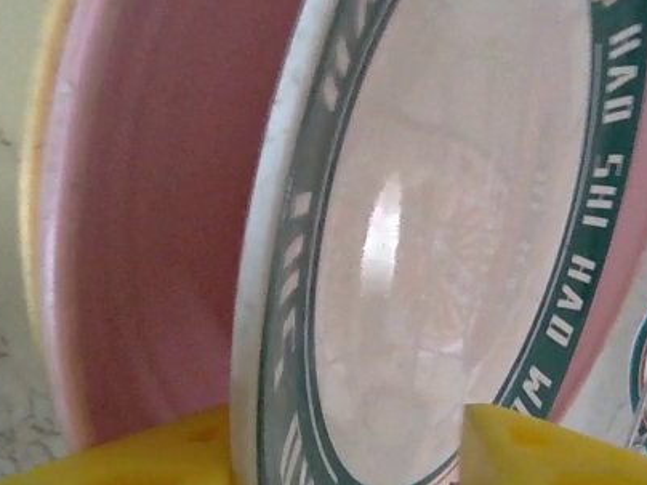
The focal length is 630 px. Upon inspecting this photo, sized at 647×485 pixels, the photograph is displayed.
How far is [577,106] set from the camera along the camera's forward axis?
178 mm

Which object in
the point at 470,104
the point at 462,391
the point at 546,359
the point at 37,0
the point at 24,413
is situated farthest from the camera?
the point at 546,359

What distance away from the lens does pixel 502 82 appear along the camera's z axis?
0.15 metres

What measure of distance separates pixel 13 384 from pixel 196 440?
0.05 meters

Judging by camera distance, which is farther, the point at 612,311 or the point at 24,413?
the point at 612,311

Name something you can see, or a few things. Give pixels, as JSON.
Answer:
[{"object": "pink plate", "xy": [152, 180]}, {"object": "orange plate", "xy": [44, 164]}]

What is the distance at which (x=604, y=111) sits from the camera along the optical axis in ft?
0.61

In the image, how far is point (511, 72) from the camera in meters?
0.15

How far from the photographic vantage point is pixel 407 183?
0.456ft

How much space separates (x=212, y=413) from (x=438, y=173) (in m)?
0.08

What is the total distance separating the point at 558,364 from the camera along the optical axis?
0.652 ft

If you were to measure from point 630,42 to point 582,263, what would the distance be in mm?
69

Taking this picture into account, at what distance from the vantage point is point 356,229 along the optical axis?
0.424 feet

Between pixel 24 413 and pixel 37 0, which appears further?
pixel 24 413

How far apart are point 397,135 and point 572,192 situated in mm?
86

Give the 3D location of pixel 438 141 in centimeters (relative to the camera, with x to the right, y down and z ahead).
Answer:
(2.6, -2.3, 14.2)

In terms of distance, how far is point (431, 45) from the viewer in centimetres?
12.9

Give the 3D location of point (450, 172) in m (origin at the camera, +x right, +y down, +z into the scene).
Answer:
(0.031, -0.017, 0.149)
